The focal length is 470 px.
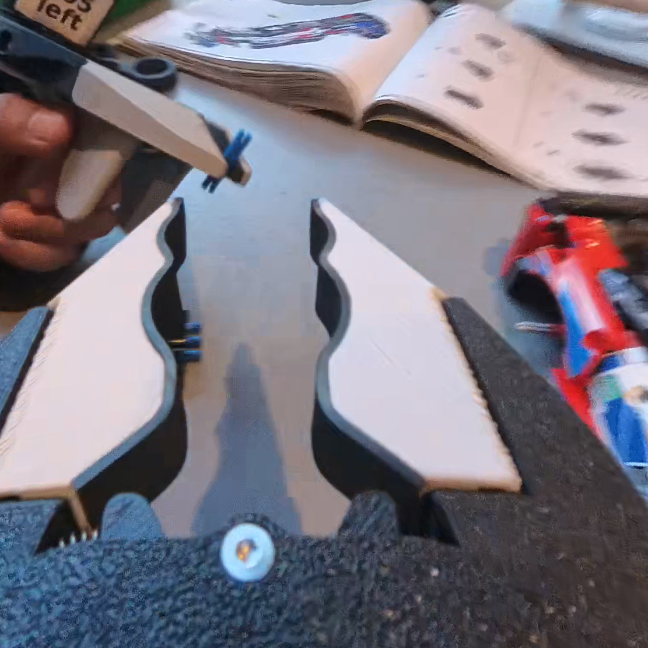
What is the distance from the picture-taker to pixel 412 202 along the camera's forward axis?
12.73 inches

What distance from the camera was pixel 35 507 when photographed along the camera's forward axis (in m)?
0.059

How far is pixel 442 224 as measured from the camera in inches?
12.40

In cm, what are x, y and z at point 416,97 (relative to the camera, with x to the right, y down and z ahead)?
(6.7, -17.2, 34.1)

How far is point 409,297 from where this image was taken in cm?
10.0

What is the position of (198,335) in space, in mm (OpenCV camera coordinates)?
(-67, 3, 240)

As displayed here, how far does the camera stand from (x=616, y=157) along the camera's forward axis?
0.383m

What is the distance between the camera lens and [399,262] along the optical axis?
0.109m

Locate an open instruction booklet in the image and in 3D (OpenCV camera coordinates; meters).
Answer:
[358, 62], at (0.027, -0.215, 0.359)

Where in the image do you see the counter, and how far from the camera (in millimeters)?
(389,164), 345 millimeters

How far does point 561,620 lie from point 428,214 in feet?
0.939

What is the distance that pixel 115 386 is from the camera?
2.91 inches

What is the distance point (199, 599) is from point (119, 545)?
1.1cm

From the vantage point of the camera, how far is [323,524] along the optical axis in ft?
0.668
